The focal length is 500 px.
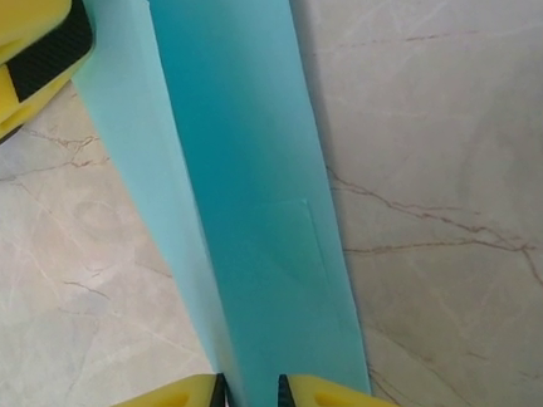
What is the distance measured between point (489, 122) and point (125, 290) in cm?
9.4

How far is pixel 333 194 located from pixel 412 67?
2.7 centimetres

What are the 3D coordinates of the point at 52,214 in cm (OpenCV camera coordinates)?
(-6.3, 0.3, 13.8)

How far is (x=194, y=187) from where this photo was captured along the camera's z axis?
0.107 metres

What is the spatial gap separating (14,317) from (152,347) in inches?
2.39

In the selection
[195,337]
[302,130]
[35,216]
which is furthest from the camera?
[35,216]

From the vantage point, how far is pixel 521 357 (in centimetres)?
8.4

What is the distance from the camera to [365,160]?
92mm

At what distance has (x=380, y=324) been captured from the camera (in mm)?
95

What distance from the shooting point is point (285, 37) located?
95mm

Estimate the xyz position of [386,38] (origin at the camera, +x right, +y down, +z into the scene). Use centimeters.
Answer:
(2.0, -2.9, 8.7)

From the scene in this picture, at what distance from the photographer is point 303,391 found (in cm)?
8.0

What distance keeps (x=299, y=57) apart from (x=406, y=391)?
0.067 metres

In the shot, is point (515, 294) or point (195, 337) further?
point (195, 337)

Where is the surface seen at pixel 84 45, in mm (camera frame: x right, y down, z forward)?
(-42, -35, 109)

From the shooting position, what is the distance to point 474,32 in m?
0.080

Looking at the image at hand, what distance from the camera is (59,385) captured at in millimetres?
148

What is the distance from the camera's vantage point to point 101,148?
125mm

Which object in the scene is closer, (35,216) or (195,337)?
(195,337)

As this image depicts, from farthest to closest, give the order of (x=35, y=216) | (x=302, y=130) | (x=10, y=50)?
1. (x=35, y=216)
2. (x=302, y=130)
3. (x=10, y=50)

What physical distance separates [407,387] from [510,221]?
37 millimetres

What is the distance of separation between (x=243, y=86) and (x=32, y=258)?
0.091 m

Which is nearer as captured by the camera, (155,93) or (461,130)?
(461,130)
